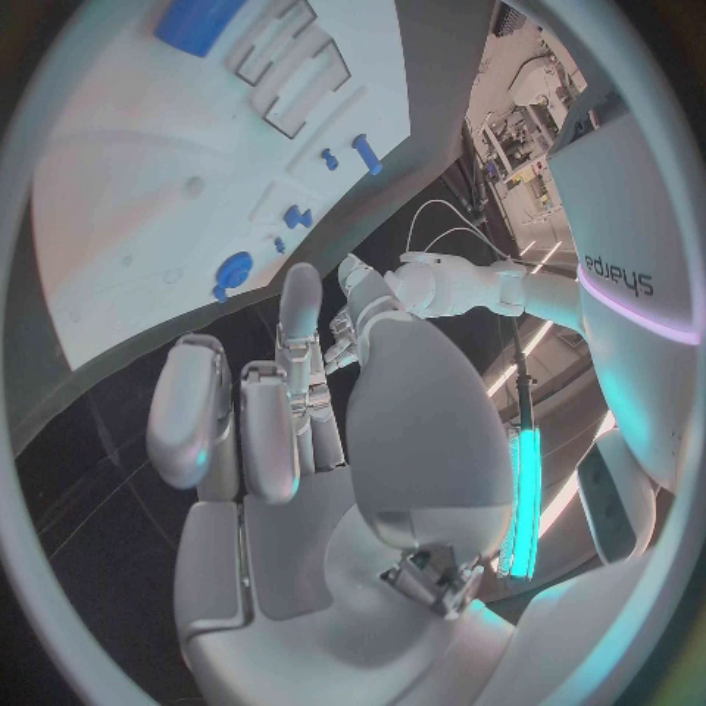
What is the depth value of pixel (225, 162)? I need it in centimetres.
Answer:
It's about 12.0 centimetres away.
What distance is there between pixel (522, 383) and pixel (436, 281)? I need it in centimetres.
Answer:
Around 48.1 centimetres.
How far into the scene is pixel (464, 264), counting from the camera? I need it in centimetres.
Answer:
Close to 38.4 centimetres.
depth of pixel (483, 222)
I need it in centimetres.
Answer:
It's roughly 55.5 centimetres from the lens.
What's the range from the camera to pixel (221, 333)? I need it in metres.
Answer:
Maybe 0.793 metres.
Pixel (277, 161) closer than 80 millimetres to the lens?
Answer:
no
